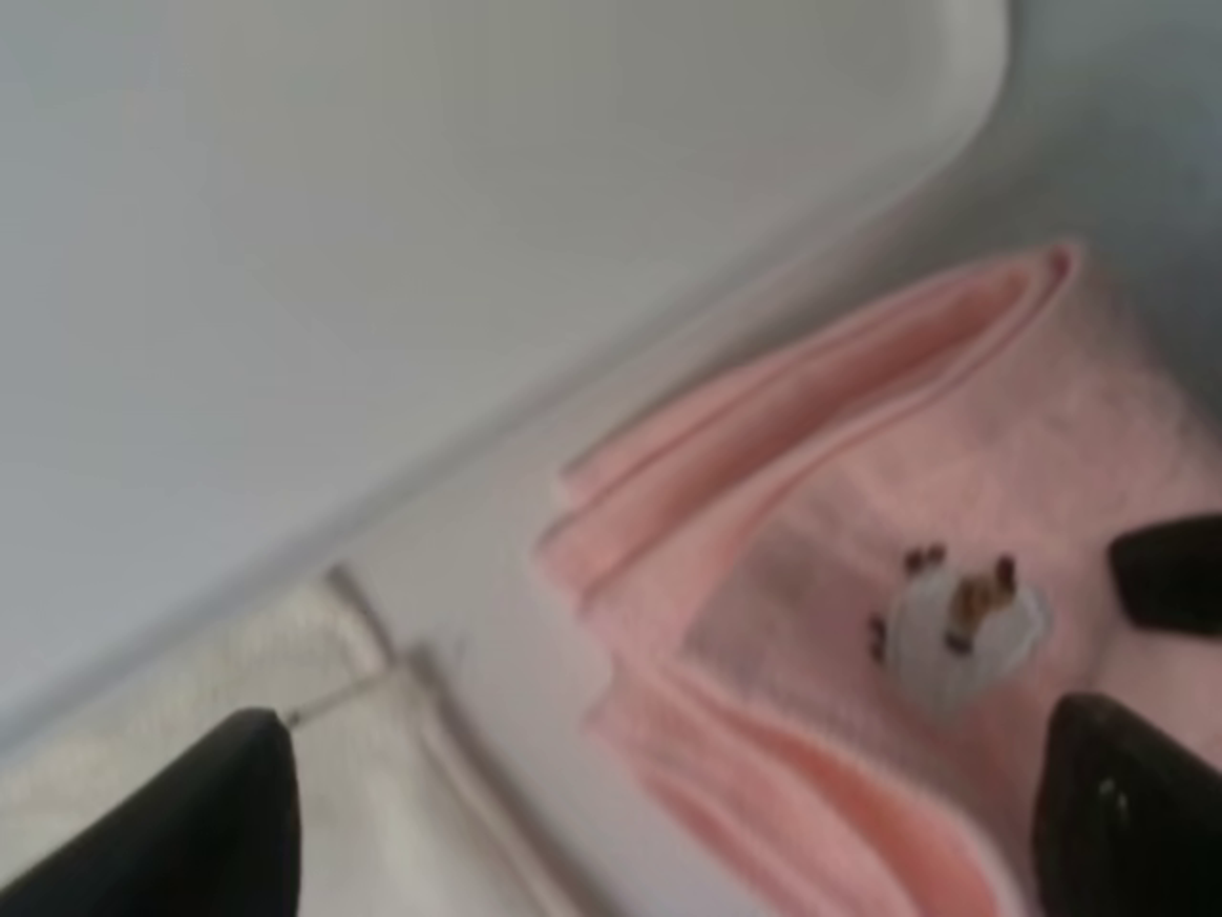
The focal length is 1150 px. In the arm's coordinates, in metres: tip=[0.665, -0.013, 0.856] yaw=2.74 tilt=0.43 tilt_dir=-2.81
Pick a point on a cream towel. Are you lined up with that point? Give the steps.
Cream towel: pixel (365, 767)
Where the gripper would land: (452, 552)
Offset right in the image ~ -0.020 m
Offset up in the image ~ -0.041 m
Image right, in the arm's axes = (cos(yaw), sin(yaw)) = (cos(2.74), sin(2.74)) = (-0.920, 0.391)
Image up, in the arm's axes = (-sin(yaw), cos(yaw)) = (-0.391, -0.920)
Move = offset right * image right + offset up * image up = -0.020 * (-0.920, 0.391) + (-0.041) * (-0.391, -0.920) = (0.034, 0.030) m
Target = tip + move = (0.665, -0.013) + (0.034, 0.030) = (0.699, 0.017) m
Distance to move = sqrt(0.034**2 + 0.030**2) = 0.045 m
Lined up (within 0.02 m)? 0.045 >= 0.02, so no
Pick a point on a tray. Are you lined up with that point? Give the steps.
Tray: pixel (480, 213)
Where the gripper would land: (452, 552)
Offset right in the image ~ 0.006 m
Offset up in the image ~ 0.067 m
Image right, in the arm's axes = (cos(yaw), sin(yaw)) = (cos(2.74), sin(2.74)) = (-0.920, 0.391)
Image up, in the arm's axes = (-sin(yaw), cos(yaw)) = (-0.391, -0.920)
Move = offset right * image right + offset up * image up = 0.006 * (-0.920, 0.391) + 0.067 * (-0.391, -0.920) = (-0.032, -0.059) m
Target = tip + move = (0.665, -0.013) + (-0.032, -0.059) = (0.633, -0.072) m
Distance to move = sqrt((-0.032)**2 + (-0.059)**2) = 0.067 m
Lined up (within 0.02 m)? 0.067 >= 0.02, so no
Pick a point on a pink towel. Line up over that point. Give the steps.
Pink towel: pixel (860, 518)
Where the gripper would land: (452, 552)
Offset right in the image ~ 0.082 m
Offset up in the image ~ 0.004 m
Image right, in the arm's axes = (cos(yaw), sin(yaw)) = (cos(2.74), sin(2.74)) = (-0.920, 0.391)
Image up, in the arm's axes = (-sin(yaw), cos(yaw)) = (-0.391, -0.920)
Move = offset right * image right + offset up * image up = 0.082 * (-0.920, 0.391) + 0.004 * (-0.391, -0.920) = (-0.077, 0.028) m
Target = tip + move = (0.665, -0.013) + (-0.077, 0.028) = (0.588, 0.015) m
Distance to move = sqrt((-0.077)**2 + 0.028**2) = 0.082 m
Lined up before the move (within 0.02 m)? 0.082 >= 0.02, so no
